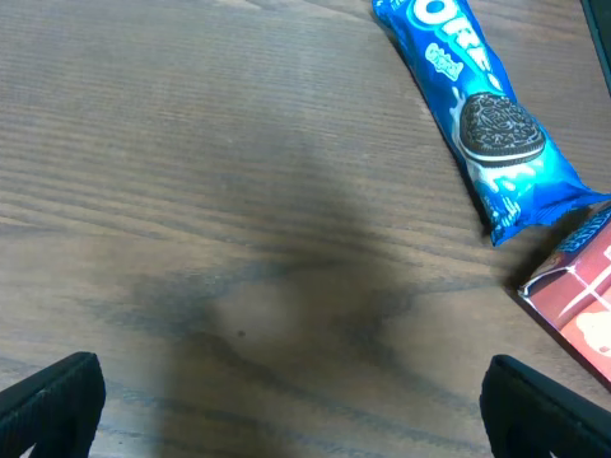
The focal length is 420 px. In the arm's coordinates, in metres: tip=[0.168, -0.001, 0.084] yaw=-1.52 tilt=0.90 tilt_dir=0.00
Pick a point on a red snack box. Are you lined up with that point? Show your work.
Red snack box: at (610, 288)
Going straight down, the gripper lands at: (272, 399)
Error right in the image: about 0.142 m
Error up in the image: about 0.043 m
Image right, in the arm's axes = (cos(yaw), sin(yaw)) = (cos(-1.52), sin(-1.52)) = (0.051, -0.999)
Image up, in the arm's axes = (-sin(yaw), cos(yaw)) = (0.999, 0.051)
Move = error right * image right + error up * image up = 0.142 * (0.051, -0.999) + 0.043 * (0.999, 0.051) = (0.050, -0.140) m
Target = tip + move = (0.168, -0.001) + (0.050, -0.140) = (0.218, -0.141) m
Distance to move = sqrt(0.050^2 + (-0.140)^2) = 0.149 m
Lined up (within 0.02 m)? 0.149 >= 0.02, so no
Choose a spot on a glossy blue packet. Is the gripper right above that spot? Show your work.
Glossy blue packet: at (525, 180)
Going straight down, the gripper lands at: (272, 399)
Error right in the image: about 0.118 m
Error up in the image: about 0.096 m
Image right, in the arm's axes = (cos(yaw), sin(yaw)) = (cos(-1.52), sin(-1.52)) = (0.051, -0.999)
Image up, in the arm's axes = (-sin(yaw), cos(yaw)) = (0.999, 0.051)
Move = error right * image right + error up * image up = 0.118 * (0.051, -0.999) + 0.096 * (0.999, 0.051) = (0.102, -0.113) m
Target = tip + move = (0.168, -0.001) + (0.102, -0.113) = (0.270, -0.114) m
Distance to move = sqrt(0.102^2 + (-0.113)^2) = 0.152 m
Lined up (within 0.02 m)? 0.152 >= 0.02, so no
